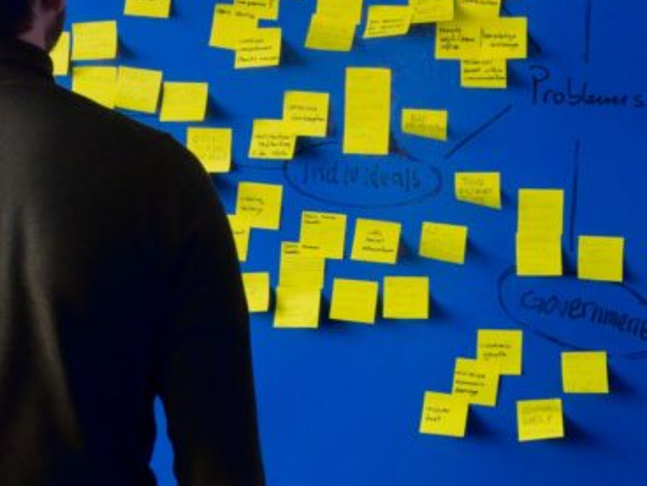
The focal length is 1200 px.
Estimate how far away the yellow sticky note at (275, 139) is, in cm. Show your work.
Edges: (250, 139), (297, 139)
True span: about 9.0 cm
Span in pixels = 297 - 250 = 47 px
Distance = focal length * true span / span in pixels = 1200 * 9.0 / 47 = 229.8 cm
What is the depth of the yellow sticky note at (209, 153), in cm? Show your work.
Edges: (209, 126), (209, 172)
True span: about 8.8 cm
Span in pixels = 172 - 126 = 46 px
Distance = focal length * true span / span in pixels = 1200 * 8.8 / 46 = 229.6 cm
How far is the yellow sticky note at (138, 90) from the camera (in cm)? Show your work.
Edges: (115, 86), (161, 93)
True span: about 9.0 cm
Span in pixels = sqrt((161 - 115)^2 + (93 - 86)^2) = 47 px
Distance = focal length * true span / span in pixels = 1200 * 9.0 / 47 = 229.8 cm
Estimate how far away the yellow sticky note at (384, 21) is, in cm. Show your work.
Edges: (365, 21), (412, 21)
True span: about 8.6 cm
Span in pixels = 412 - 365 = 47 px
Distance = focal length * true span / span in pixels = 1200 * 8.6 / 47 = 219.6 cm
